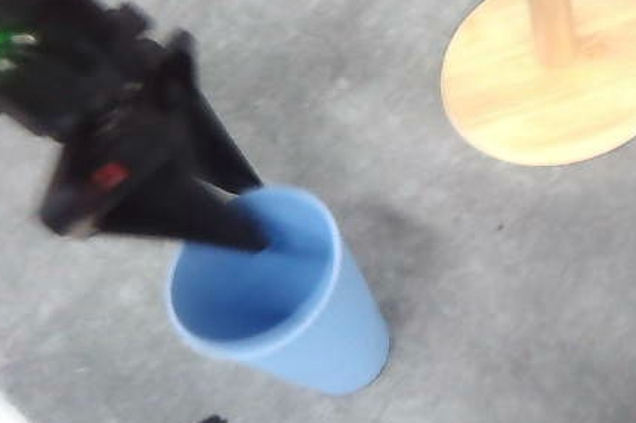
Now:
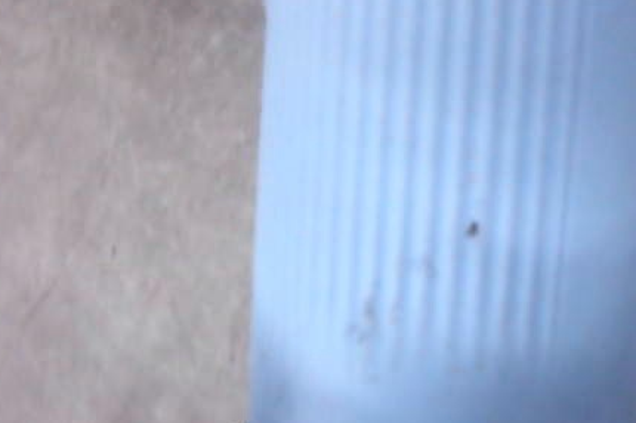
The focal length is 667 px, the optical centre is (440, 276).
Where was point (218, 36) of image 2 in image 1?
[226, 43]
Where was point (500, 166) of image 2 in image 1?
out of view
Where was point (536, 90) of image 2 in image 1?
out of view
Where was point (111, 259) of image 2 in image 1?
hidden
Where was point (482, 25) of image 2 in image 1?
out of view
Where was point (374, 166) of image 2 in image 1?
out of view
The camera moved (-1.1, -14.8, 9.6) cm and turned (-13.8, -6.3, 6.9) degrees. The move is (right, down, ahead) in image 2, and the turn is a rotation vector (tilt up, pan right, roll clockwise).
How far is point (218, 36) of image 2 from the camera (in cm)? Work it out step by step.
In image 1: (226, 43)
Lens distortion: small
Without the rotation = (226, 43) rotated by (13.8, 6.3, -6.9) degrees = (246, -119)
Shift in y = -119 - 36 = -155 px
Pixels from centre = -119 - 276 = -395 px
Depth = (focal length * move down - pixels from centre * move ahead) / shift = (667 * (-14.8) - (-395) * 9.6) / (-155) = (-9871.6 - (-3792)) / (-155) = -6079.6 / (-155) = 39.2 cm
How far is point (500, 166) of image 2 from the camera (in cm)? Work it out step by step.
In image 1: out of view, so can't triangulate
Estimated depth: about 8.0 cm
